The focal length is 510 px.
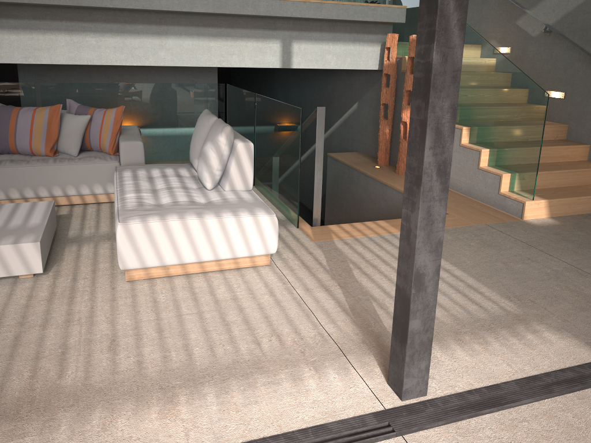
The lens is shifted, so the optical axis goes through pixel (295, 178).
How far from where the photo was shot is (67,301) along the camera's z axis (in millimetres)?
2880

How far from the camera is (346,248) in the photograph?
3766 mm

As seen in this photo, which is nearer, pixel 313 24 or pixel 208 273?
pixel 208 273

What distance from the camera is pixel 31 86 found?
5726 millimetres

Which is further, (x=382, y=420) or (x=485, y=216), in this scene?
(x=485, y=216)

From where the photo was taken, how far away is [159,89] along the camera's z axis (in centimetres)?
619

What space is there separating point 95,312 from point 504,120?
12.8 feet

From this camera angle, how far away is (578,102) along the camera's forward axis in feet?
18.4

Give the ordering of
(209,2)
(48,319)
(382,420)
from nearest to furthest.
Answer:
(382,420) < (48,319) < (209,2)

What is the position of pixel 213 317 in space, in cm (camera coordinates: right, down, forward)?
(-44, 75, 275)

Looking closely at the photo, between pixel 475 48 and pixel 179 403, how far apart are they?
175 inches

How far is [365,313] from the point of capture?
112 inches

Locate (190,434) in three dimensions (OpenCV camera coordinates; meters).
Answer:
(-0.39, 0.96, 1.92)

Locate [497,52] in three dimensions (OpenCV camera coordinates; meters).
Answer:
(1.93, -1.21, 4.87)

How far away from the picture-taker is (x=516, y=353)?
2499 millimetres

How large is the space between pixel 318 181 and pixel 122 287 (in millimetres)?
1820

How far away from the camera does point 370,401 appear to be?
213cm

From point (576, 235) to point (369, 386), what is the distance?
112 inches

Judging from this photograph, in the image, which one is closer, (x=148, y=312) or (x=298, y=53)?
(x=148, y=312)

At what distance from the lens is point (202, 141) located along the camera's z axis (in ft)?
13.7

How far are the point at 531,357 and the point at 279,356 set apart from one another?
48.3 inches

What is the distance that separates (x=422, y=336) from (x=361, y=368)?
1.34ft

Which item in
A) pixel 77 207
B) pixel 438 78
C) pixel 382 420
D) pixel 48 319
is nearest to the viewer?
pixel 438 78
